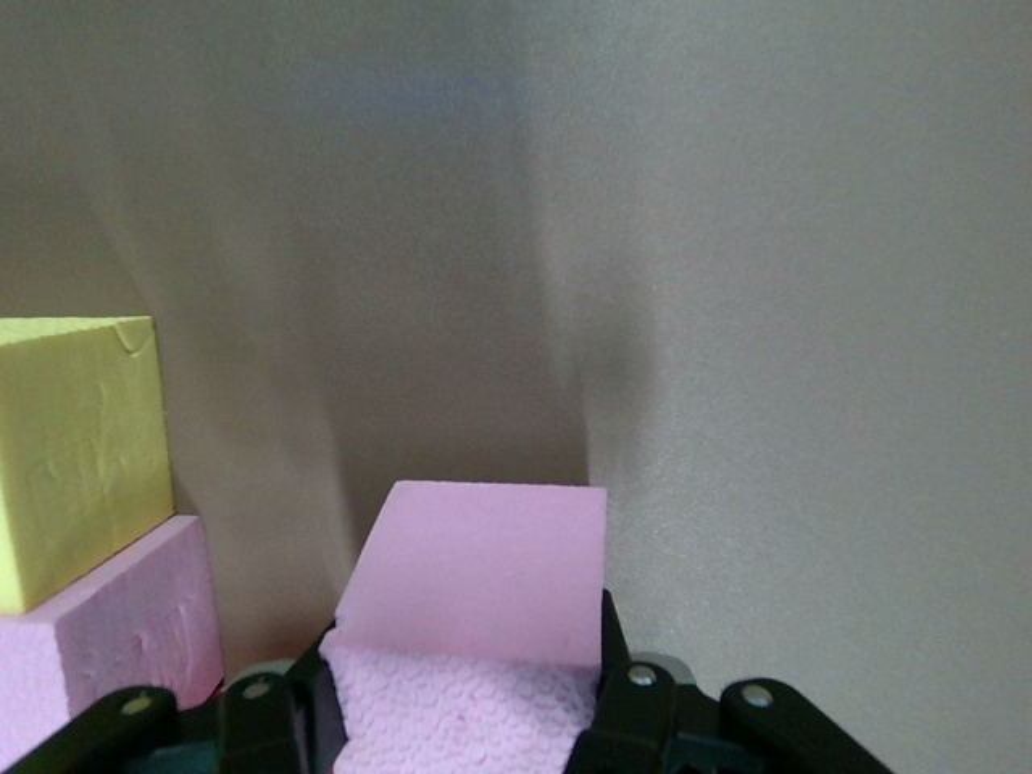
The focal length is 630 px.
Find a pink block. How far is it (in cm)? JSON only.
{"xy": [481, 571], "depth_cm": 13.8}
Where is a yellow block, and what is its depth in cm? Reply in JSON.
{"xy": [84, 444], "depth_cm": 16.2}
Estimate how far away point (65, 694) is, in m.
0.146
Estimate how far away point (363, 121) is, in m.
0.176
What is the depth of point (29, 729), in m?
0.148
